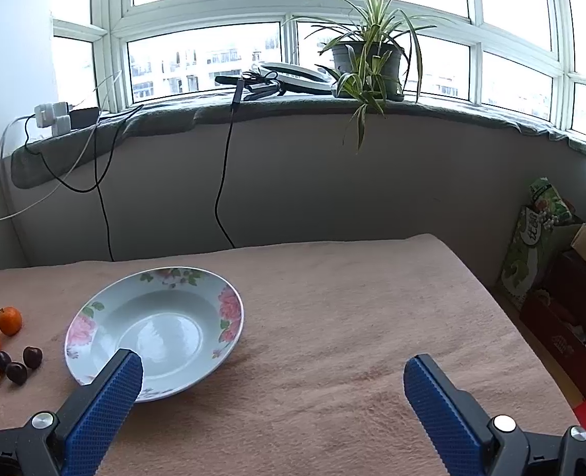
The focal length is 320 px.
Camera distance of pixel (263, 82)? ~57.7 cm
How distant is pixel (336, 415) from pixel (473, 135)? ~58.6 cm
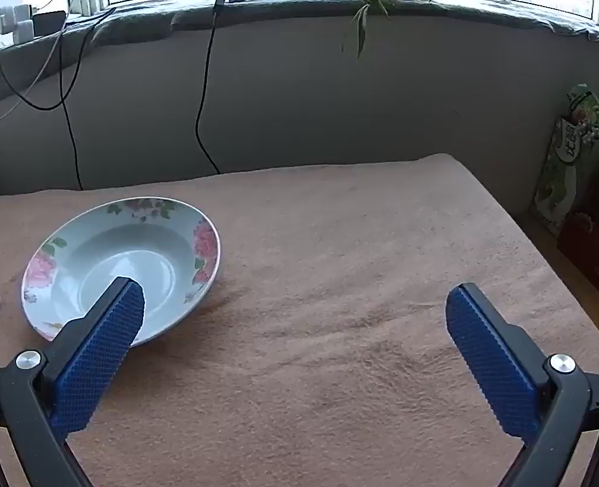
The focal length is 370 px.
Camera distance of pixel (225, 468)? ~17.9 cm
How distant is pixel (97, 41) from pixel (523, 4)? ~159.4 cm
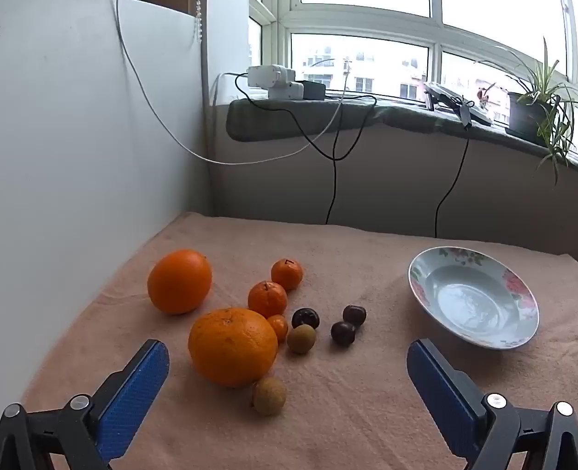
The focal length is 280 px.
Camera distance of pixel (319, 363)? ~23.4 cm
How distant is pixel (319, 363) from pixel (238, 109)? ~48.9 cm
